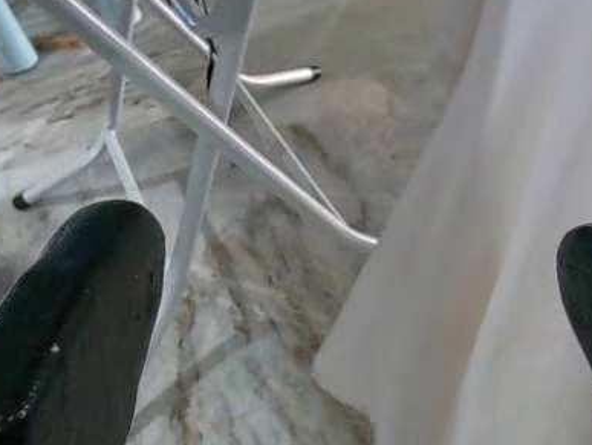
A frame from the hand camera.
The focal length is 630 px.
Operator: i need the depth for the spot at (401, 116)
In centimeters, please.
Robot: 111 centimeters
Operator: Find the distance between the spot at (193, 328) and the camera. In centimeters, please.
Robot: 88 centimeters
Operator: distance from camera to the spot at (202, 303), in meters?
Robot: 0.91 meters
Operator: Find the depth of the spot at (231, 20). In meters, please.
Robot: 0.56 meters
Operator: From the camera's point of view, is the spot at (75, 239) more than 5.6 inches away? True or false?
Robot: false
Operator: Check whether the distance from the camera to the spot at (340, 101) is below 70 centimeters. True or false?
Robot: false
